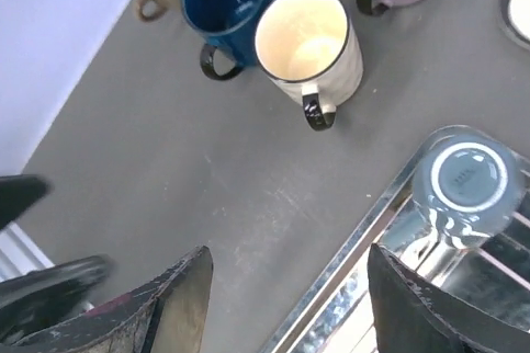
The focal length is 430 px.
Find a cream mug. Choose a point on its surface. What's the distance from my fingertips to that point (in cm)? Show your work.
Where the fingertips would meet: pixel (289, 256), depth ≈ 14.9 cm
Cream mug: pixel (306, 45), depth ≈ 42.0 cm
Ahead = object depth - fingertip depth = 42.0 - 14.9 = 27.1 cm
Right of the fingertips ≈ 1.0 cm
Down from the fingertips ≈ -16.9 cm
Straight-line distance = √(ahead² + right² + down²) = √(27.1² + 1.0² + (-16.9)²) = 32.0 cm
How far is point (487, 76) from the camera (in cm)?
40.0
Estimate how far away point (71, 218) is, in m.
0.53
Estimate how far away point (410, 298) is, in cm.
9.8
